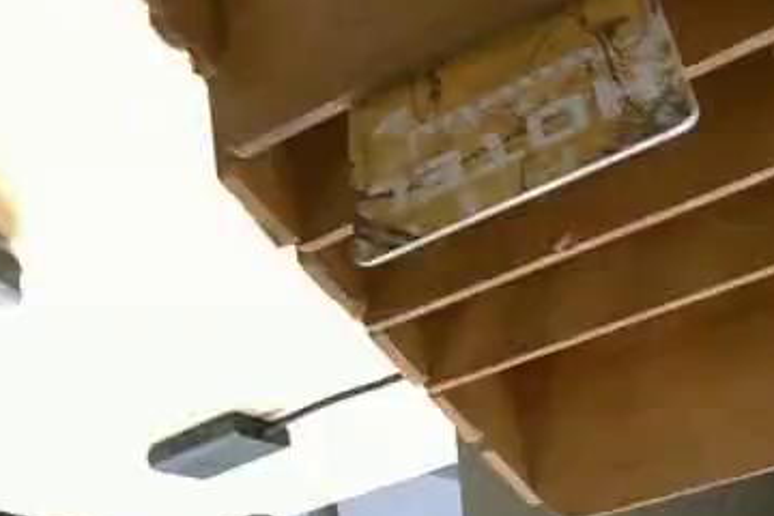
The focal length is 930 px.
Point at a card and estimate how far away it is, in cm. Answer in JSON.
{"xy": [525, 115], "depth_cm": 14.1}
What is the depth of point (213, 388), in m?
0.489
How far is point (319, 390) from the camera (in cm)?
51.4
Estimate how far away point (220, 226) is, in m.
0.347
